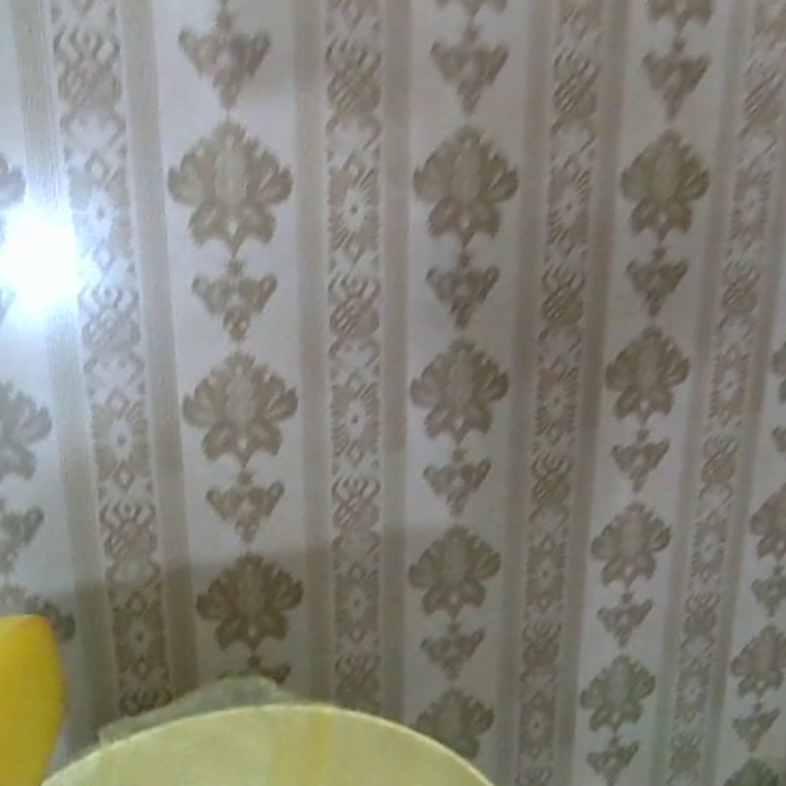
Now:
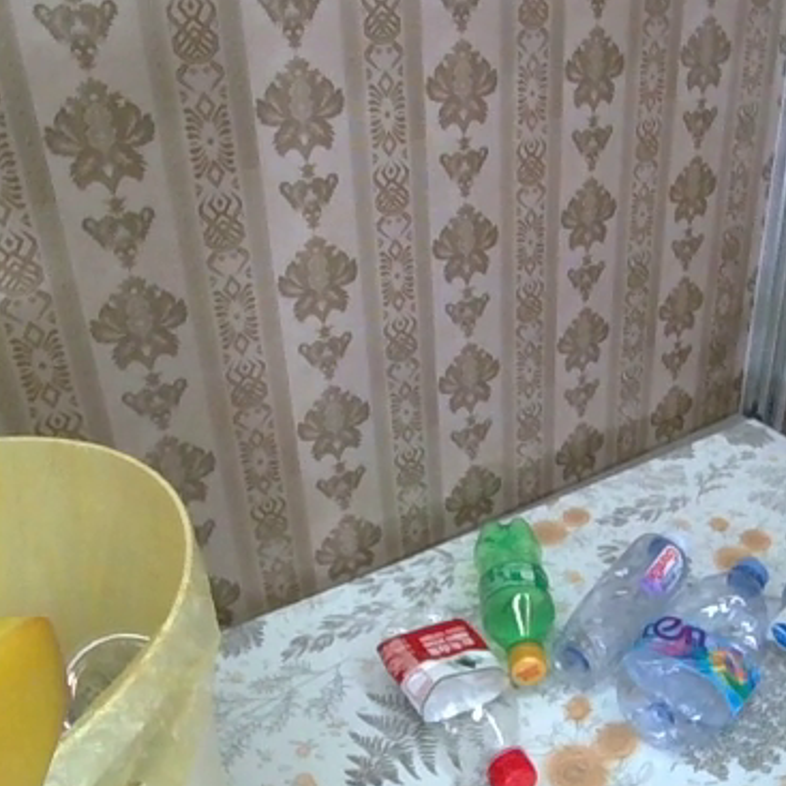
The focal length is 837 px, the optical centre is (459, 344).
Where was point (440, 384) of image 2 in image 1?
[732, 664]
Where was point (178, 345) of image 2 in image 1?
[484, 597]
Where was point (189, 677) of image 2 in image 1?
out of view
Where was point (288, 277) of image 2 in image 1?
[602, 539]
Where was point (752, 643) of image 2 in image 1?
out of view
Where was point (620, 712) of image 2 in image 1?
out of view
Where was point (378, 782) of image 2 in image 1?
out of view
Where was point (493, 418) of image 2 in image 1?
[782, 709]
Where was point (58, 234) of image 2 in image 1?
[401, 479]
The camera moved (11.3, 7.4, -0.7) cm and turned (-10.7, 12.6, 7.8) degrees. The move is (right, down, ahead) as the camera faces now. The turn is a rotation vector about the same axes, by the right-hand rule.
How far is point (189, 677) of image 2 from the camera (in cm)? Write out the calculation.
Same point in image 1: out of view, so can't triangulate
Depth by eye ≈ 34.1 cm
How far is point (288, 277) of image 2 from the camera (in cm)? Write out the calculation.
Same point in image 1: (602, 539)
Lens distortion: small
Without the rotation = (602, 539) rotated by (10.7, -12.6, -7.8) degrees = (429, 370)
Disparity in x = 429 − 288 = 141 px
Pixels from centre = 429 − 459 = -30 px
Depth = (focal length × move right − pixels from centre × move ahead) / disparity = (837 × 11.3 − (-30) × (-0.7)) / 141 = (9458.1 − 21) / 141 = 9437.1 / 141 = 66.9 cm
